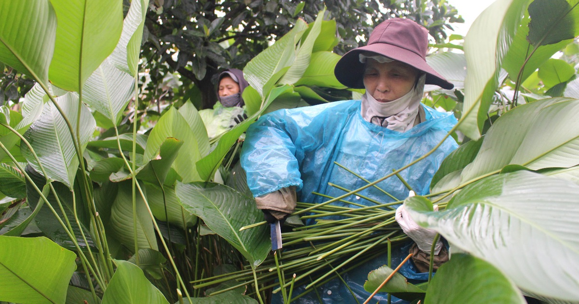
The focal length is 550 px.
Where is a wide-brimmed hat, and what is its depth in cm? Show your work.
Location: (393, 48)
Endpoints: (336, 64), (427, 46)
Size in the image = √((427 − 336)² + (64 − 46)²) = 93 px
True size ≈ 26.2 cm
Depth = focal length × true size / size in the image = 550 × 26.2 / 93 = 154.9 cm
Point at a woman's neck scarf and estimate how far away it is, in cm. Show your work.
Location: (394, 109)
Endpoints: (364, 119), (421, 99)
Size in the image = √((421 − 364)² + (119 − 99)²) = 60 px
True size ≈ 17.0 cm
Depth = focal length × true size / size in the image = 550 × 17.0 / 60 = 155.8 cm
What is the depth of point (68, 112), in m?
1.289
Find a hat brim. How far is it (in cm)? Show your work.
Location: (356, 67)
Endpoints: (336, 64), (454, 85)
Size in the image = √((454 − 336)² + (85 − 64)²) = 120 px
True size ≈ 34.5 cm
Depth = focal length × true size / size in the image = 550 × 34.5 / 120 = 158.1 cm
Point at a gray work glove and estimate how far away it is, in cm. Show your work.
Location: (417, 230)
Endpoints: (397, 207), (437, 254)
Size in the image = √((437 − 397)² + (254 − 207)²) = 62 px
True size ≈ 13.8 cm
Depth = focal length × true size / size in the image = 550 × 13.8 / 62 = 122.4 cm
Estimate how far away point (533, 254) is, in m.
0.792
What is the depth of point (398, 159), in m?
1.495
